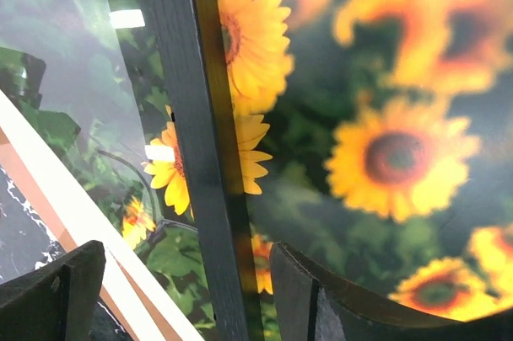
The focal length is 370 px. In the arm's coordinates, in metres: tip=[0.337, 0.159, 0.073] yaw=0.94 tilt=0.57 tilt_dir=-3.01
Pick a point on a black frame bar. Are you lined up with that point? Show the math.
Black frame bar: at (184, 18)
Spot straight below the gripper: (216, 212)
Error right in the picture ≈ -0.014 m
Error up in the picture ≈ 0.084 m
Picture right, in the arm's axes = (cos(yaw), sin(yaw)) = (cos(0.94), sin(0.94)) = (0.590, 0.808)
Picture up, in the arm's axes = (-sin(yaw), cos(yaw)) = (-0.808, 0.590)
Move = error right * picture right + error up * picture up = -0.014 * (0.590, 0.808) + 0.084 * (-0.808, 0.590) = (-0.076, 0.038) m
Goal = tip + move = (0.337, 0.159) + (-0.076, 0.038) = (0.261, 0.197) m
Distance to move = sqrt((-0.076)^2 + 0.038^2) = 0.085 m
Lined up (within 0.02 m)? 0.085 >= 0.02, so no
